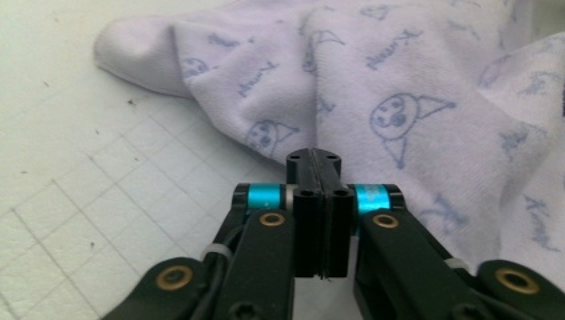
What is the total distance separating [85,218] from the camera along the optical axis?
0.452 feet

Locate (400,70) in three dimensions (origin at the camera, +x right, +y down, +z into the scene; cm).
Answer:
(5.7, -4.3, 13.8)

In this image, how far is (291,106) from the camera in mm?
146

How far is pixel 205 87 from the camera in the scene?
156 millimetres

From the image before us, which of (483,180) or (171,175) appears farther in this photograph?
(171,175)

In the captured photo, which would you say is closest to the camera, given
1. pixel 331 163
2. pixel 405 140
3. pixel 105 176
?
pixel 331 163

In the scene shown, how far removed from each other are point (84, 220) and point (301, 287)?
10.7 centimetres

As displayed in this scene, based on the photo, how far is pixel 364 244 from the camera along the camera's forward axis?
0.073 m

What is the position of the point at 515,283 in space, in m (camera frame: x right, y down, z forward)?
(0.046, 0.024, 0.057)

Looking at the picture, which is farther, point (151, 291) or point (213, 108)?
point (213, 108)

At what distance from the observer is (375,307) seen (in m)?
0.070

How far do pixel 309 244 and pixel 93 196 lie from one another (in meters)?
0.120

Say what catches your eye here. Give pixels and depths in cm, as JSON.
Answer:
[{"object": "towel", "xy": [400, 80], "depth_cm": 13.5}]

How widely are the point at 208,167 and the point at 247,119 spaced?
0.034 m

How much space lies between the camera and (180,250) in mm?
133

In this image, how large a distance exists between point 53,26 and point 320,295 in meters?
0.260

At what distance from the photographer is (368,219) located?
74mm

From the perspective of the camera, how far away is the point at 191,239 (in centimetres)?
13.6
